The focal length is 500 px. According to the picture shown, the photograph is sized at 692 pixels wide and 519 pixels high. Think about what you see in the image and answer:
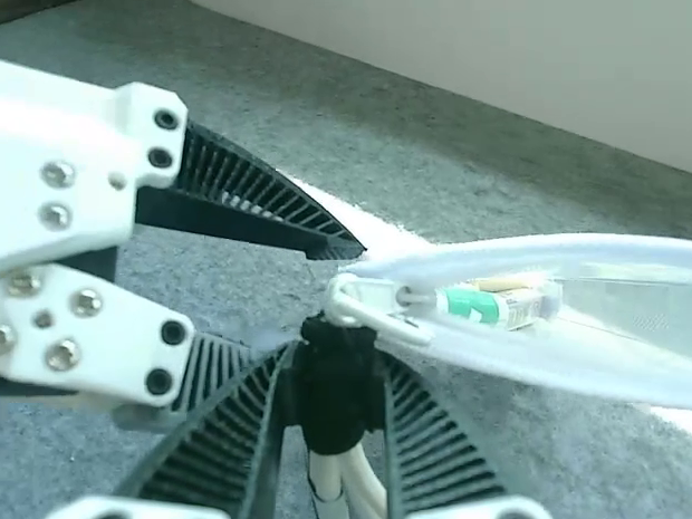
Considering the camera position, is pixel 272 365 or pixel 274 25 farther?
pixel 274 25

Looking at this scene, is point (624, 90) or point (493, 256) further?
point (624, 90)

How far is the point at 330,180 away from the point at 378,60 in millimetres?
229

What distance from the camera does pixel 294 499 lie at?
0.242 meters

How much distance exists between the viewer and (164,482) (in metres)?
0.080

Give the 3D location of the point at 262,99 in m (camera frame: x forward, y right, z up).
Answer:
(0.510, -0.084, 0.161)

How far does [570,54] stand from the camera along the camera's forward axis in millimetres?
454

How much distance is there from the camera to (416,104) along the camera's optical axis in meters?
0.520

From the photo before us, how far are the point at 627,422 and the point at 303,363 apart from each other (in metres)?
0.239

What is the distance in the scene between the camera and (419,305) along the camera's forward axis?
0.417 feet

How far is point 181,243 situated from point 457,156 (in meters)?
0.252

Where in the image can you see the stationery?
(487, 304)

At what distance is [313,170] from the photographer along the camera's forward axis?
431mm

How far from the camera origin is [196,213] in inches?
6.03

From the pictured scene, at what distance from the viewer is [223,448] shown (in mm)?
88

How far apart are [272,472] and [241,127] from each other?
41.8 cm

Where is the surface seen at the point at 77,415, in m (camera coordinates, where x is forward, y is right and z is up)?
(0.268, -0.140, -0.082)

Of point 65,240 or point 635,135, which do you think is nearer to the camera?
point 65,240
